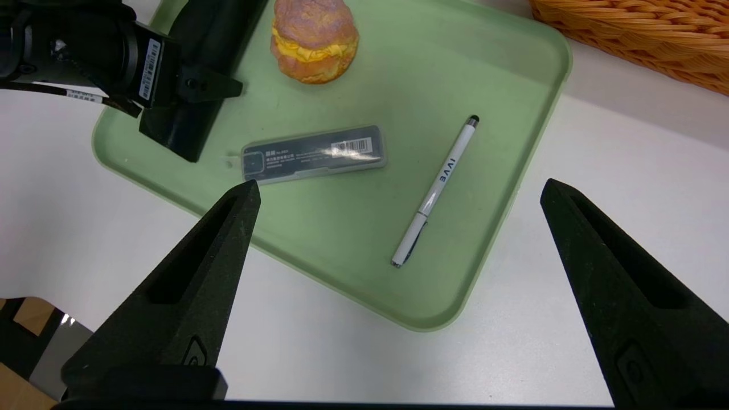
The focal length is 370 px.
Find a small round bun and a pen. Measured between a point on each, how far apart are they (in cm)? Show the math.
Small round bun: at (315, 39), depth ≈ 29.0 cm
Pen: at (418, 222), depth ≈ 29.9 cm
Offset across the image ≈ 16.7 cm
Depth offset = 29.9 − 29.0 = 0.9 cm
Straight-line distance = √(offset across the image² + depth offset²) = √(16.7² + 0.9²) = 16.7 cm
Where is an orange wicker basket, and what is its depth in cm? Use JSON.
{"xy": [667, 35], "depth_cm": 21.4}
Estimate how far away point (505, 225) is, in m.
0.295
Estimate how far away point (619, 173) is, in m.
0.285
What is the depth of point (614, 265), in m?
0.082
